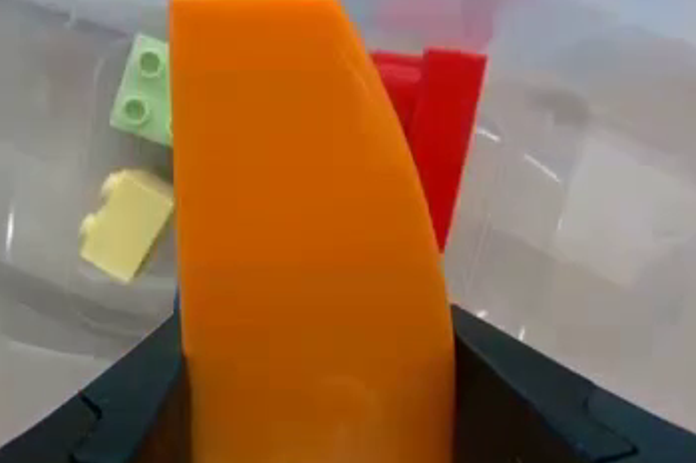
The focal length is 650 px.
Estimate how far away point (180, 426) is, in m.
0.08
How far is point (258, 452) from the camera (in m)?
0.09
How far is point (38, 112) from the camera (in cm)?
24.2
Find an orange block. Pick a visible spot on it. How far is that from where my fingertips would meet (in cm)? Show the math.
Where the fingertips would meet: at (328, 348), depth ~ 10.9 cm
Orange block: at (308, 258), depth ~ 8.6 cm
Forward = object depth - fingertip depth = 8.6 - 10.9 = -2.3 cm
Right of the fingertips ~ -0.5 cm
Down from the fingertips ~ -1.6 cm
Distance = sqrt(forward**2 + right**2 + down**2) = sqrt((-2.3)**2 + (-0.5)**2 + (-1.6)**2) = 2.8 cm
